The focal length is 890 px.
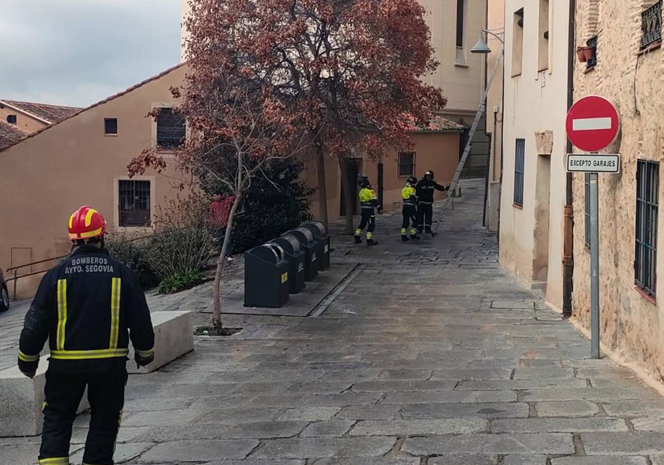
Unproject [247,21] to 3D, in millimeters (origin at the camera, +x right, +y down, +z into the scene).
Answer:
(-1798, -4469, 18828)

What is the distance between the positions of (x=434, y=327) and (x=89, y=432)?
715 cm

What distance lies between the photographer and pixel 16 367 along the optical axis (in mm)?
7609

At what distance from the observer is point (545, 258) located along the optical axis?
1516 cm

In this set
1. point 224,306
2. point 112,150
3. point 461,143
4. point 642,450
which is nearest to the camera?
point 642,450

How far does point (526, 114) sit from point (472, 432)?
10198 mm

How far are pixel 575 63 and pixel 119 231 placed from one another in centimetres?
1449

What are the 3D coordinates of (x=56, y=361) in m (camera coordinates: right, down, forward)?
(-1.63, 0.76, 5.26)

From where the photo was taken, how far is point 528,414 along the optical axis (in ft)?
23.1

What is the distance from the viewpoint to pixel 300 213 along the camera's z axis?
21.6m

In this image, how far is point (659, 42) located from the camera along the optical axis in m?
8.06

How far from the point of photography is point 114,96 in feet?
77.2

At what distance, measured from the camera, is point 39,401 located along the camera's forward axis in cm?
702

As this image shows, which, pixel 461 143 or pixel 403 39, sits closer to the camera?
pixel 403 39

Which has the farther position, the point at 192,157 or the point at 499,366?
the point at 192,157

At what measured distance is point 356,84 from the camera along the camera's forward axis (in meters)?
18.6

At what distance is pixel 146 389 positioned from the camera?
8.61m

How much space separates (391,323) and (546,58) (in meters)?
5.51

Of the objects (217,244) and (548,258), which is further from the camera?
(217,244)

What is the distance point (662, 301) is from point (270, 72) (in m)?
12.5

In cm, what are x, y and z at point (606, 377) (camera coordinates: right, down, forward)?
(262, 139, 848)

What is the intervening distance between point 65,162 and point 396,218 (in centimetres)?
1032

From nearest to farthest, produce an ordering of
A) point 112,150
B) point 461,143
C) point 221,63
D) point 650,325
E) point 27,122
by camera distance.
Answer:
point 650,325 → point 221,63 → point 112,150 → point 461,143 → point 27,122
